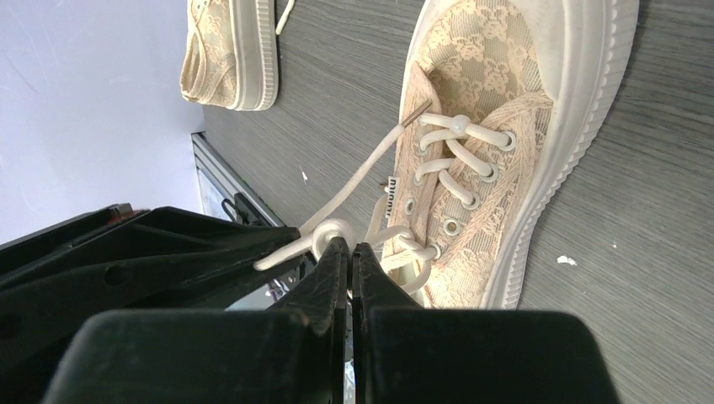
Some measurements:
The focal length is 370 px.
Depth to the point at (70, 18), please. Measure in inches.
roughly 20.1 inches
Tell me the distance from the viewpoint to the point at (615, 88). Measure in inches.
roughly 6.1 inches
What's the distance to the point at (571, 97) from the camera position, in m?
roughly 0.141 metres
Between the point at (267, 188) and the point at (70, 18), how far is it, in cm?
roughly 37.1 centimetres
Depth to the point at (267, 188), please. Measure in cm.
roughly 50.5 centimetres
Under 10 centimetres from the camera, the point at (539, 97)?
no
